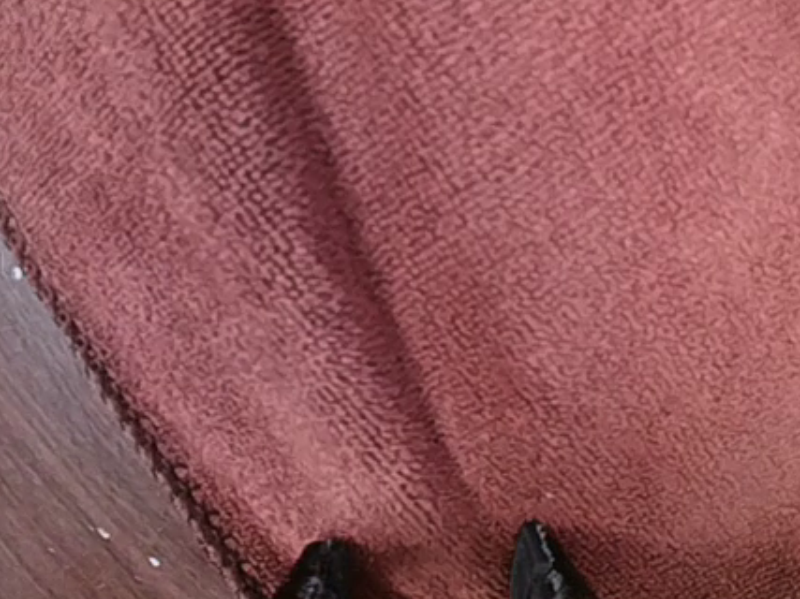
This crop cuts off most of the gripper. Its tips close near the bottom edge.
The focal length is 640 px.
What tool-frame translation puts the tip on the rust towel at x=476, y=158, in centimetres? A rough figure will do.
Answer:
right 1 cm; up 6 cm; forward 1 cm
